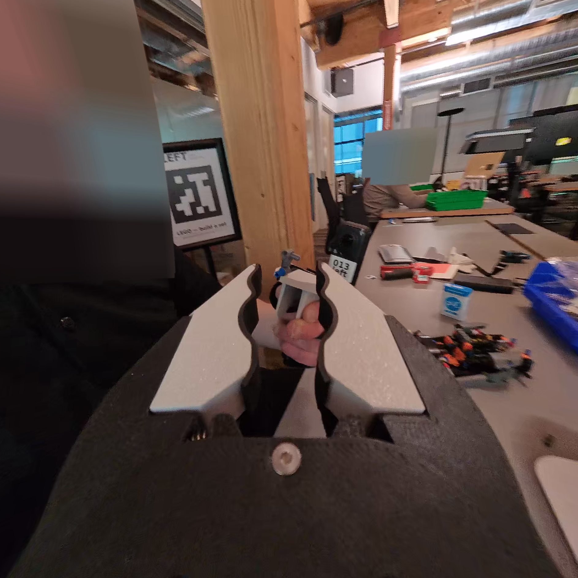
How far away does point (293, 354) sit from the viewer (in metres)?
0.29

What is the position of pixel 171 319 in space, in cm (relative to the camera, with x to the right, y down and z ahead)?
(-17.1, 4.5, 35.8)

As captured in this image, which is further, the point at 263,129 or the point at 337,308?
the point at 263,129

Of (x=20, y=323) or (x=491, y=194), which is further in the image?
(x=491, y=194)

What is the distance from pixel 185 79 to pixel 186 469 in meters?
4.13

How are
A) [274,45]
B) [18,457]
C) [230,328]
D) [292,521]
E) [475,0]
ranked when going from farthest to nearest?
[475,0] → [274,45] → [18,457] → [230,328] → [292,521]

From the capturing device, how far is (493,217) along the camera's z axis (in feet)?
4.78

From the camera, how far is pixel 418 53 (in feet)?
16.03

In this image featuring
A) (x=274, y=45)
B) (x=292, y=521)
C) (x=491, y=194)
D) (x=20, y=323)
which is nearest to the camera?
(x=292, y=521)

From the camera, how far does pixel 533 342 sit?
1.505 feet

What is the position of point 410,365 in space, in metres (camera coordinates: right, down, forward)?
(0.036, 0.023, 0.074)

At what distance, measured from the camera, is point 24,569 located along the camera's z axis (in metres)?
0.04

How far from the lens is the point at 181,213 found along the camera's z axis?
767 mm

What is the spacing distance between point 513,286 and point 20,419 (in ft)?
2.94

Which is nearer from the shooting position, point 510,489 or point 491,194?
point 510,489

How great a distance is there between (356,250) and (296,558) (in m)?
0.32

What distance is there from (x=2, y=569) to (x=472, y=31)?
5325mm

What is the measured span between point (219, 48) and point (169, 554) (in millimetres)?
809

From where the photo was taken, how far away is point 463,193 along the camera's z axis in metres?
1.55

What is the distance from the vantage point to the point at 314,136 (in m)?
4.82

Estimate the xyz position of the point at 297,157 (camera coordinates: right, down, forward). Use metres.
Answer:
(0.021, -0.356, 0.666)

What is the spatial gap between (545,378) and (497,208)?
1.55m

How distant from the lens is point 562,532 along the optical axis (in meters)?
0.23
